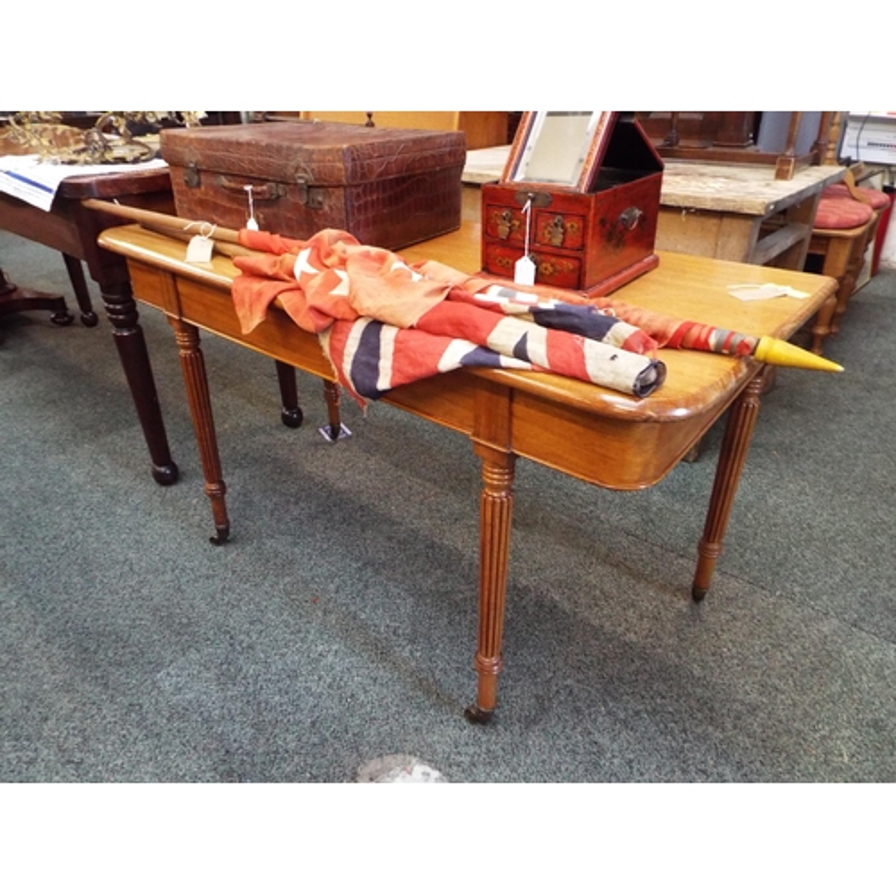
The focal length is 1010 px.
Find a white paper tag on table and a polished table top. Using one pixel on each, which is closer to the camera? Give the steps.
White paper tag on table: at (764, 291), depth ~ 190.5 cm
Polished table top: at (515, 398), depth ~ 165.9 cm
Depths: 165.9 < 190.5
Answer: polished table top
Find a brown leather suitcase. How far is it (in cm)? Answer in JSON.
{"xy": [319, 180], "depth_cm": 202.2}
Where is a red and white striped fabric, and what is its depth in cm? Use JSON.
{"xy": [430, 319], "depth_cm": 164.3}
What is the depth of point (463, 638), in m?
2.354
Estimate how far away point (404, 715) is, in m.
2.156
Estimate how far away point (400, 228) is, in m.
2.209
